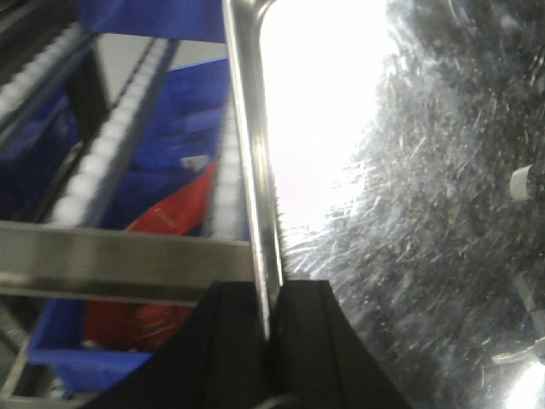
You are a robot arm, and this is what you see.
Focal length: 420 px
> Work out how much farther the rollers at (x=111, y=145) lies from the camera than the surface at (x=482, y=209) does. Answer in a sentence.
Measured from the camera, the rollers at (x=111, y=145) sit behind the surface at (x=482, y=209) by 0.274 metres.
> Depth estimate for the surface at (x=420, y=222), please. Answer in a sentence.
Seen from the camera, the surface at (x=420, y=222) lies at a depth of 0.212 metres.
> What distance separates the surface at (x=137, y=102) from the camera? Answer in a sentence.
In camera coordinates, the surface at (x=137, y=102) has a depth of 0.607 metres.
> i need the depth for the tray at (x=426, y=221)
Answer in a sentence.
The tray at (x=426, y=221) lies at roughly 0.212 metres from the camera.
> Which is the more distant of the surface at (x=453, y=25) and the surface at (x=438, y=388)? Answer in a sentence.
For the surface at (x=453, y=25) versus the surface at (x=438, y=388), the deeper object is the surface at (x=438, y=388).
> What's the range from the camera to the surface at (x=349, y=206)? Answer in a sentence.
The scene depth at the surface at (x=349, y=206) is 0.206 metres.
